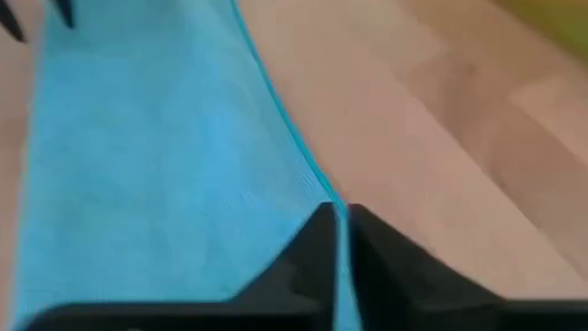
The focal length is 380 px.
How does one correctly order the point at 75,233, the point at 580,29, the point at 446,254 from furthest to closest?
the point at 580,29 > the point at 75,233 > the point at 446,254

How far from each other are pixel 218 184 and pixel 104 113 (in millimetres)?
91

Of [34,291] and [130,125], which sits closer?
[34,291]

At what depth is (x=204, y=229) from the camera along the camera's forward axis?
0.177 meters

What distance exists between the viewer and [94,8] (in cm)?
28.3

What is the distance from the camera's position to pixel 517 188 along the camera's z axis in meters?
0.177

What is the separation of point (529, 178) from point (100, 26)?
29.0 cm

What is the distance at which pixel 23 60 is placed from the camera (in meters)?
0.273

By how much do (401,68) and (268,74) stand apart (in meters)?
0.085

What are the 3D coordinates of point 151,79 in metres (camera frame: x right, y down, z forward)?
(-0.088, -0.053, 0.238)

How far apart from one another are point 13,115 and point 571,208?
31.5 cm

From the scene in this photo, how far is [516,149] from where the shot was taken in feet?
0.624

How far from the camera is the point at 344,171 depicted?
19.2cm

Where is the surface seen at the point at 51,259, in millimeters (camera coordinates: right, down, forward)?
(-109, 42, 177)

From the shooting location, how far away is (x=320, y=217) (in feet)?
0.292

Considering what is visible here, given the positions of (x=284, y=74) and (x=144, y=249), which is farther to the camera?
(x=284, y=74)

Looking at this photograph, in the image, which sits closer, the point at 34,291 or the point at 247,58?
the point at 34,291

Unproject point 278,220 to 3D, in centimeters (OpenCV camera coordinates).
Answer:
(-0.7, 2.6, 17.7)

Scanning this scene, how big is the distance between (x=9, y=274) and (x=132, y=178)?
0.065 metres

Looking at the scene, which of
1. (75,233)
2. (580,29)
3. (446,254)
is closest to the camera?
(446,254)

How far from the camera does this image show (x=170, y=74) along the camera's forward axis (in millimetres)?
240

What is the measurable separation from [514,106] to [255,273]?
170 mm

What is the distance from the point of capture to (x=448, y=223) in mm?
170
